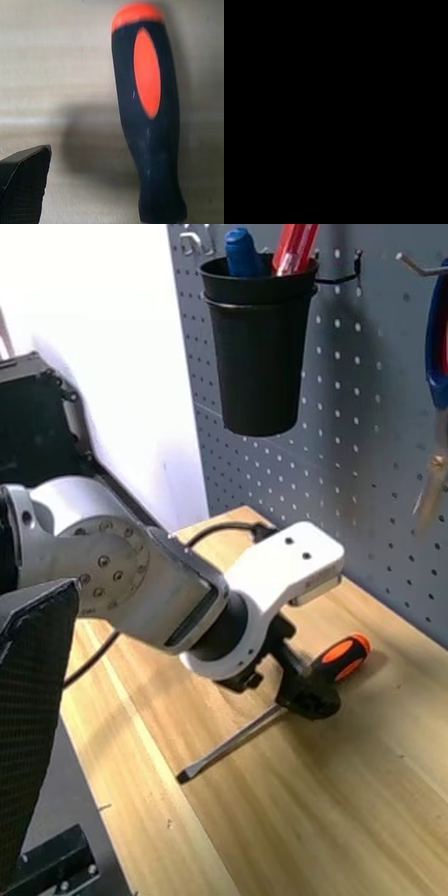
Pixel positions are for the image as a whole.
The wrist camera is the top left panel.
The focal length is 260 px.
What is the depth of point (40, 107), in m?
0.121
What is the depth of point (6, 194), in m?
0.065
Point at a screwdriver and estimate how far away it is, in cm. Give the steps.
Pixel: (148, 109)
Endpoints: (128, 147), (178, 141)
Size in pixels = √((178 − 128)² + (147 − 141)²) = 50 px
True size ≈ 2.0 cm
Distance = focal length × true size ÷ size in pixels = 260 × 2.0 ÷ 50 = 10.4 cm
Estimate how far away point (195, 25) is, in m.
0.127
